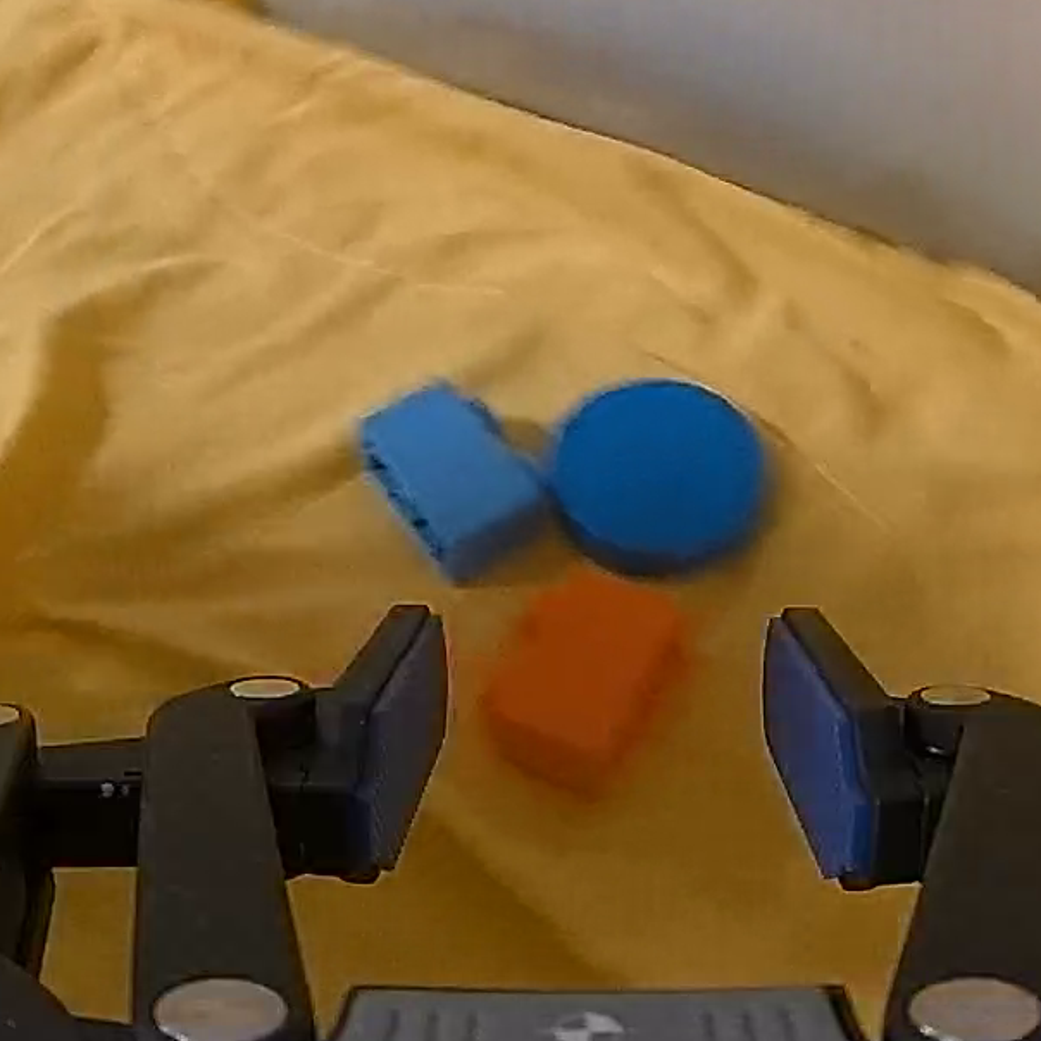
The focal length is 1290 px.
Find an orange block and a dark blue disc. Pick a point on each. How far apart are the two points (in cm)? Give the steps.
Orange block: at (585, 700), depth ~ 18.3 cm
Dark blue disc: at (662, 476), depth ~ 21.9 cm
Difference in the image plane ~ 3.2 cm
Depth difference = 21.9 - 18.3 = 3.6 cm
Straight-line distance = sqrt(difference in the image plane**2 + depth difference**2) = sqrt(3.2**2 + 3.6**2) = 4.8 cm
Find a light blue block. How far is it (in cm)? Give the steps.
Location: (452, 498)
Edges: (401, 399), (511, 555)
Size in the image = sqrt((511 - 401)**2 + (555 - 399)**2) = 191 px
Physical size ~ 3.4 cm
Depth = focal length * physical size / size in the image = 1290 * 3.4 / 191 = 23.0 cm
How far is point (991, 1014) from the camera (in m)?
0.055
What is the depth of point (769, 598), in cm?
20.9
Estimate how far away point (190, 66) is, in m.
0.295
